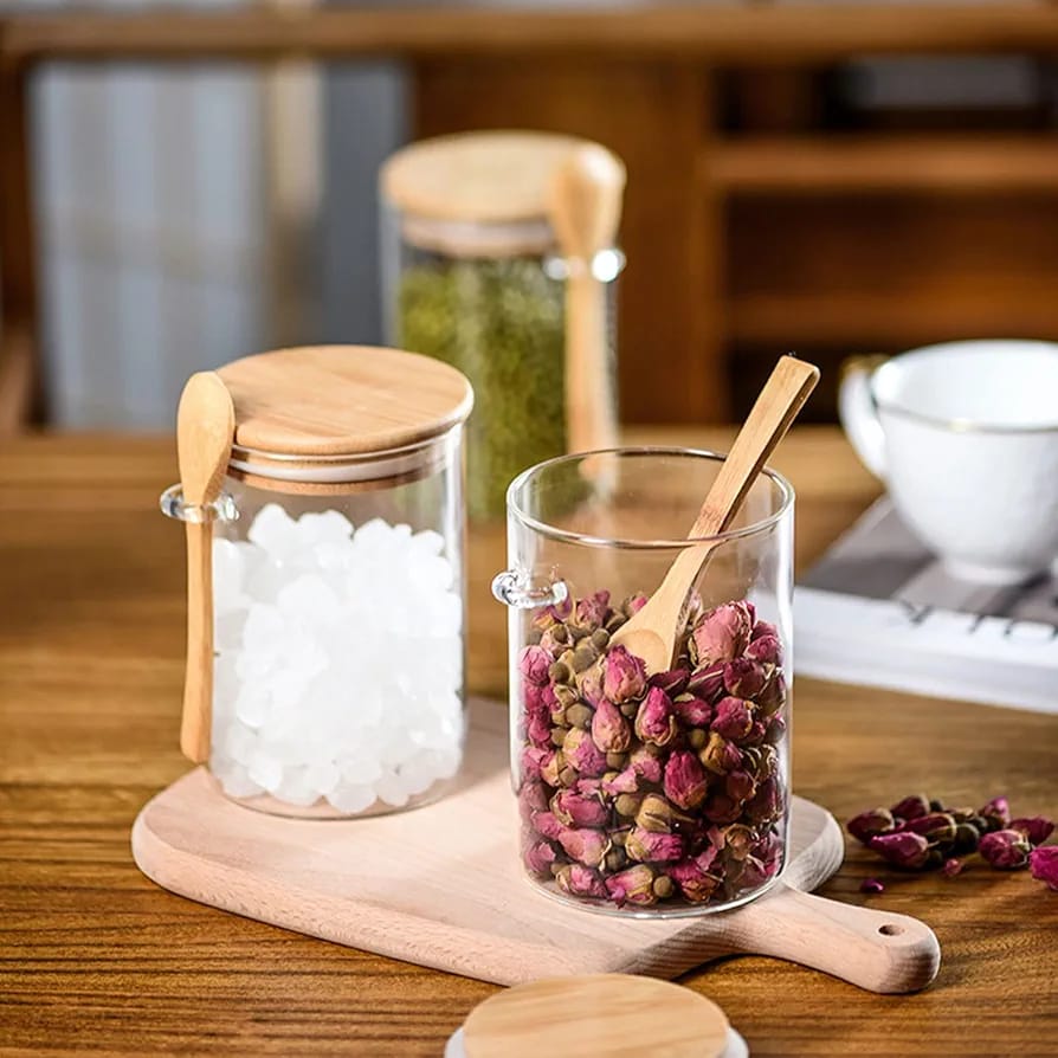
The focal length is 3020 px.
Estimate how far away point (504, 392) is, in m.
1.208
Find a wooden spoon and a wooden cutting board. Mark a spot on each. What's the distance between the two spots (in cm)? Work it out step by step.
Wooden spoon: pixel (201, 489), depth ~ 92.6 cm
Wooden cutting board: pixel (488, 891), depth ~ 90.0 cm
Offset in the image plane ~ 14.9 cm
Depth offset = 92.6 - 90.0 = 2.6 cm
Total distance = sqrt(offset in the image plane**2 + depth offset**2) = sqrt(14.9**2 + 2.6**2) = 15.1 cm
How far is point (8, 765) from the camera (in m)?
1.011
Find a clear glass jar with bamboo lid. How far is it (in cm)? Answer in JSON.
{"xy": [324, 578], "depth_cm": 93.9}
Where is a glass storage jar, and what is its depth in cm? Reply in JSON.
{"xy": [629, 726], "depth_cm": 85.8}
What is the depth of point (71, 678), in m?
1.080
